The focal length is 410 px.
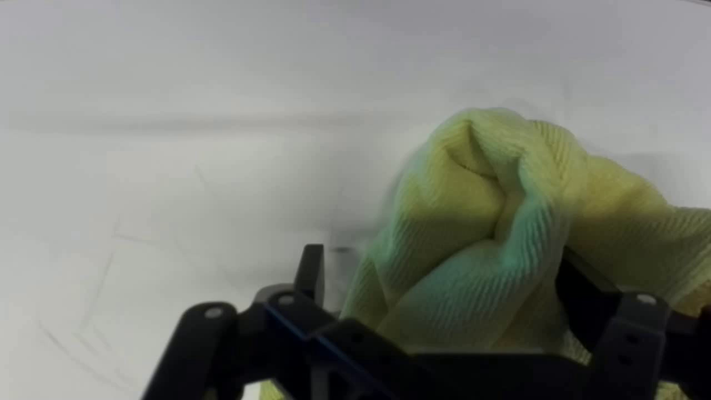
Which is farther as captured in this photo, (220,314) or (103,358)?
(103,358)

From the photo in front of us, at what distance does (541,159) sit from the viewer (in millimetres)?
133

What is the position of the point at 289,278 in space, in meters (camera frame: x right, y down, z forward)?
(-0.030, 0.034, 0.183)

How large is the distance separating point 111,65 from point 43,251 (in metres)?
0.09

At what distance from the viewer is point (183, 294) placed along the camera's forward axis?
0.18 m

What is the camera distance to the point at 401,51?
179 millimetres

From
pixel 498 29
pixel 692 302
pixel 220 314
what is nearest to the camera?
pixel 220 314

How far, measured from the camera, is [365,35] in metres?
0.18

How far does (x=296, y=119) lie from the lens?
0.596ft

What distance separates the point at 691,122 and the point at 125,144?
0.814 ft

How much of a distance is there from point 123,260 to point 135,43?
0.10 meters

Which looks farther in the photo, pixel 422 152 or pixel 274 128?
pixel 274 128

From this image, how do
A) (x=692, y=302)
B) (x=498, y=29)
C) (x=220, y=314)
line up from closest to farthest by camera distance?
1. (x=220, y=314)
2. (x=692, y=302)
3. (x=498, y=29)

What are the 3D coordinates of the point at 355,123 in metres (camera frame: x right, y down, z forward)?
(-0.001, -0.035, 0.180)

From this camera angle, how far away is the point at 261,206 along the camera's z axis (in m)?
0.18

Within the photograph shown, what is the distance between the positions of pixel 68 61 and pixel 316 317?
173 millimetres

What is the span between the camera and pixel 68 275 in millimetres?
188

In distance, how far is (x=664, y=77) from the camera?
0.17 m

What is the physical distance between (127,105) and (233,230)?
74 millimetres

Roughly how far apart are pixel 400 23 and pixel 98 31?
136mm

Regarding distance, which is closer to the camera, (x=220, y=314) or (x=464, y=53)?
(x=220, y=314)

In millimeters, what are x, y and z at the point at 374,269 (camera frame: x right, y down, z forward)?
(6, 26, 157)

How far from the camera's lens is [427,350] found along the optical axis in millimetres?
138
